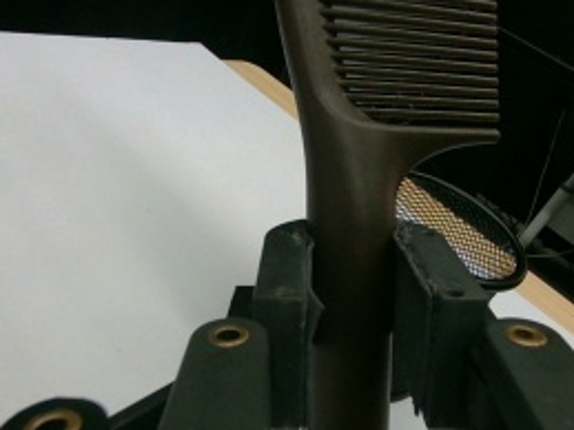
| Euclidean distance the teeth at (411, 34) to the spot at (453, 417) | 6.4 centimetres |
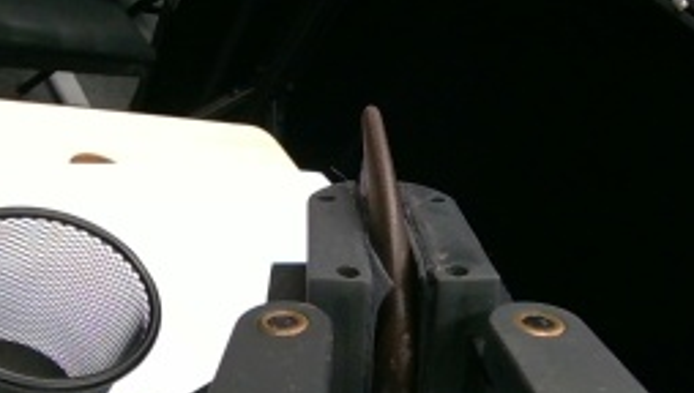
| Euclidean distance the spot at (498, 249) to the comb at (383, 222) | 121.0 centimetres |
